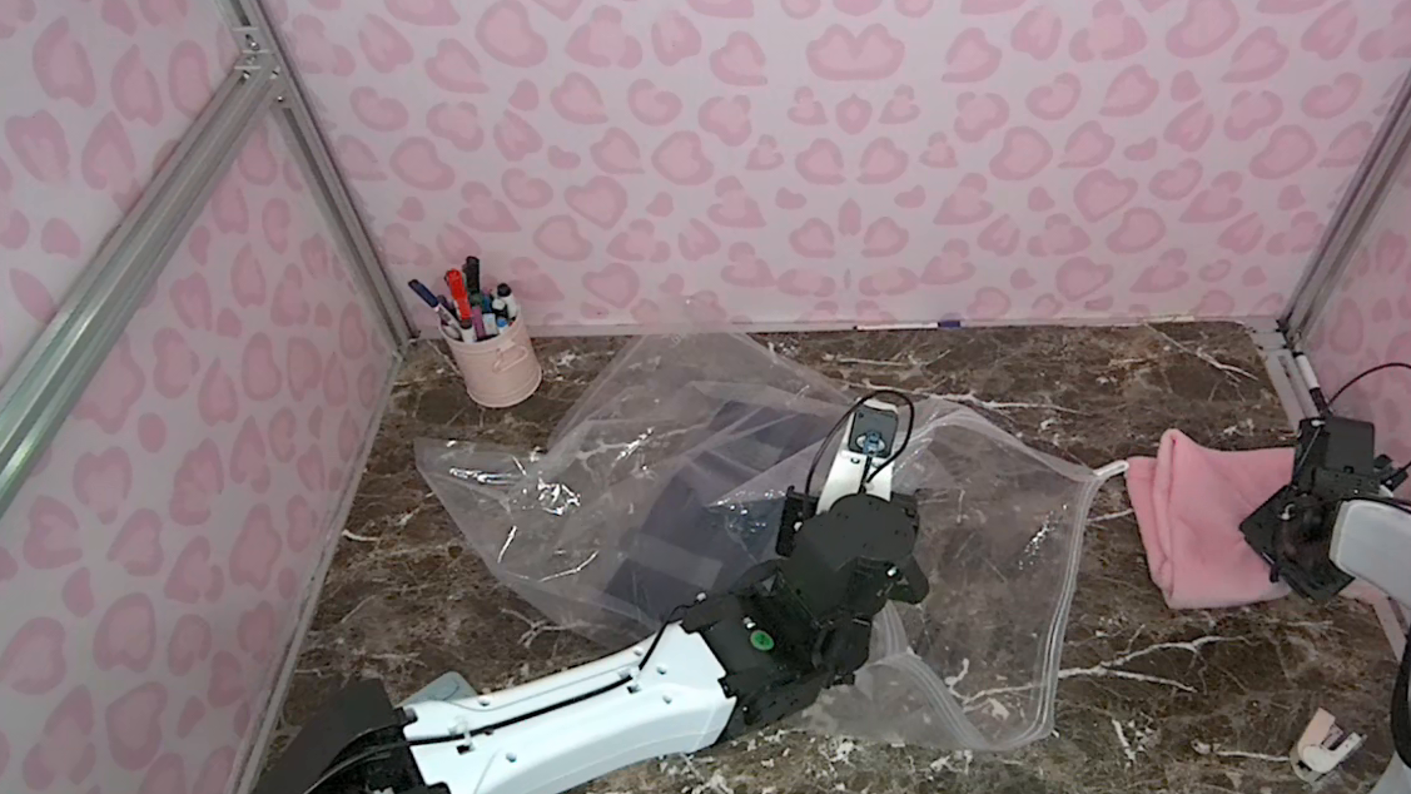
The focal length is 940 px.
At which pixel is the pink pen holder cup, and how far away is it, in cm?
(506, 367), 110.4 cm
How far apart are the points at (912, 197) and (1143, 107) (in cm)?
27.4
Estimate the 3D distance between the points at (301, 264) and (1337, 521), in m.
1.06
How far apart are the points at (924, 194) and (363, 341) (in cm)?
73.3
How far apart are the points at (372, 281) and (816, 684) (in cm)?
86.7
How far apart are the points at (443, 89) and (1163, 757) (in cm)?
99.8
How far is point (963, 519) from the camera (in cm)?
104.7
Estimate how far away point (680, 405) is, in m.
1.10
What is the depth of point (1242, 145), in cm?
107.2
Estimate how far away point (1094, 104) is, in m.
1.03
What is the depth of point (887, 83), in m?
1.01
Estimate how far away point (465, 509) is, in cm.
96.8
